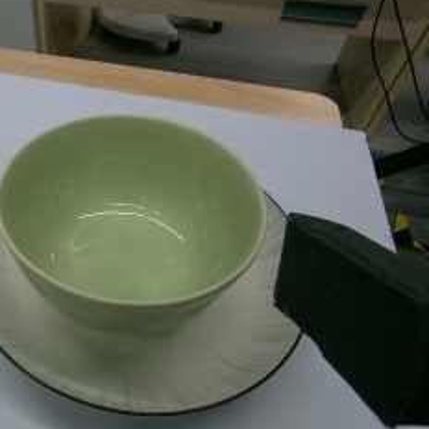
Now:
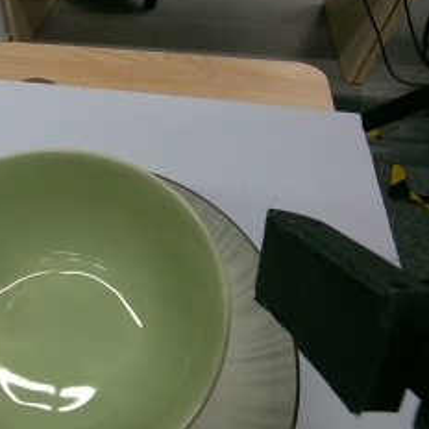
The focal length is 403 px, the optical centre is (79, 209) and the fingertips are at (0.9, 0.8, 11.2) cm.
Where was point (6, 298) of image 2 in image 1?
[77, 229]
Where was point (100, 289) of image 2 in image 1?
[156, 227]
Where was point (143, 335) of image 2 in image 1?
[191, 260]
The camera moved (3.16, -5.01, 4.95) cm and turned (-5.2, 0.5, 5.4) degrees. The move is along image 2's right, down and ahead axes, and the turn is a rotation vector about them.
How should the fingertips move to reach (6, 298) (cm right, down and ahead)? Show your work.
Match in image 1: (77, 229)
Lens distortion: small
Corrected for the turn = (77, 229) rotated by (5.2, -0.5, -5.4) degrees = (74, 193)
Parallax in y = 193 - 298 = -105 px
Pixels from centre = 193 - 209 = -16 px
Depth = (focal length * move down - pixels from centre * move ahead) / parallax = (403 * (-5.01) - (-16) * 4.95) / (-105) = (-2019.03 - (-79.2)) / (-105) = -1939.83 / (-105) = 18.5 cm
Right of the camera = (x - centre x) * depth / focal length = (6 - 79) * 18.5 / 403 = -3.4 cm
Down from the camera = (y - centre y) * depth / focal length = (298 - 209) * 18.5 / 403 = 4.1 cm
Offset = (right, down, depth) - fingertips = (-3.4, 4.1, 18.5) - (0.9, 0.8, 11.2) = (-4.3, 3.3, 7.3) cm
Between the fingers? no
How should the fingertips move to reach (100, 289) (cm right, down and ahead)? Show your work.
Match in image 1: (156, 227)
Lens distortion: small
Corrected for the turn = (156, 227) rotated by (5.2, -0.5, -5.4) degrees = (152, 183)
Parallax in y = 183 - 289 = -106 px
Pixels from centre = 183 - 209 = -26 px
Depth = (focal length * move down - pixels from centre * move ahead) / parallax = (403 * (-5.01) - (-26) * 4.95) / (-106) = (-2019.03 - (-128.7)) / (-106) = -1890.33 / (-106) = 17.8 cm
Right of the camera = (x - centre x) * depth / focal length = (100 - 79) * 17.8 / 403 = 0.9 cm
Down from the camera = (y - centre y) * depth / focal length = (289 - 209) * 17.8 / 403 = 3.5 cm
Offset = (right, down, depth) - fingertips = (0.9, 3.5, 17.8) - (0.9, 0.8, 11.2) = (0.0, 2.7, 6.6) cm
Between the fingers? no
